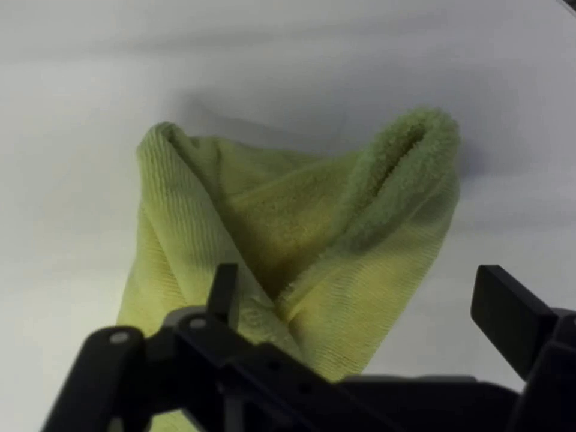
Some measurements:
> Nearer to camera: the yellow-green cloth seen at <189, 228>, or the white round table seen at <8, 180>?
The yellow-green cloth
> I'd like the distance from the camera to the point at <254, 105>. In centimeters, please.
~21.7 cm
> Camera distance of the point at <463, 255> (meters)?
~0.236 m
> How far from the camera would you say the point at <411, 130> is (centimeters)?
~18.4 cm
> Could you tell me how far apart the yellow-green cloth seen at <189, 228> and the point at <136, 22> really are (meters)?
~0.108 m
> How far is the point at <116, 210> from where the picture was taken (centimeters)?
~22.6 cm
